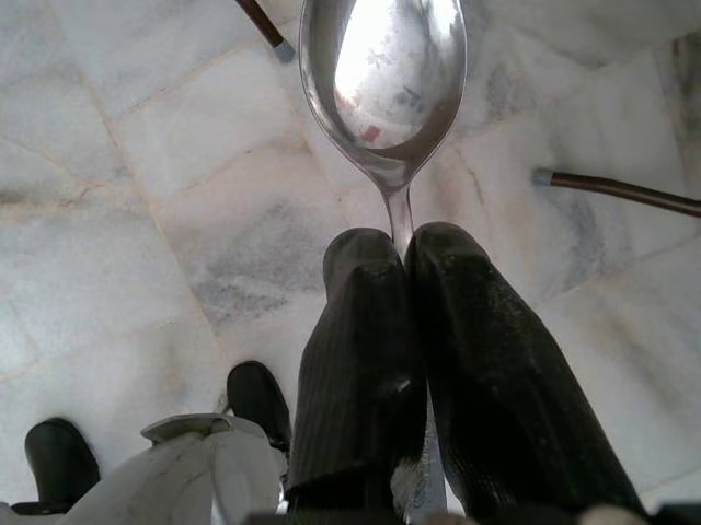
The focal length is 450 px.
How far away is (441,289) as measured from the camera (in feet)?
0.225

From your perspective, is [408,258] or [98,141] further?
[98,141]

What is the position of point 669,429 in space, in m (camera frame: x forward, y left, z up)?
(0.681, -0.500, -0.268)

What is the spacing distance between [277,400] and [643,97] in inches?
30.28

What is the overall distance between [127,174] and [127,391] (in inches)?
12.41

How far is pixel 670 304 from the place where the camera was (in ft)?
2.268

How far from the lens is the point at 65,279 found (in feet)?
2.084

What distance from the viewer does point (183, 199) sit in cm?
65.0

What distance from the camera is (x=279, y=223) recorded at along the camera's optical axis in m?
0.655

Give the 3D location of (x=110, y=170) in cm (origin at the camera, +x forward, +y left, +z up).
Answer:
(64.7, 35.1, 12.9)

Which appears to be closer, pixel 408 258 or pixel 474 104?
pixel 408 258

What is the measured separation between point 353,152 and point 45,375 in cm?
70.1

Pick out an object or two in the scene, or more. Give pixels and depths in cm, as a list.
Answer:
- silver spoon [383, 77]: 10.6 cm

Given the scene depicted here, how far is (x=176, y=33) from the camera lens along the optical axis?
0.663 meters

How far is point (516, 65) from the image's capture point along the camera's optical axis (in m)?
0.703

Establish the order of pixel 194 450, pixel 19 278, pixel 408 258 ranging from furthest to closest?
pixel 19 278
pixel 194 450
pixel 408 258

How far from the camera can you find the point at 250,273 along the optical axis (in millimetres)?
649

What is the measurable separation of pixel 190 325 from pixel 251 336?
0.296ft
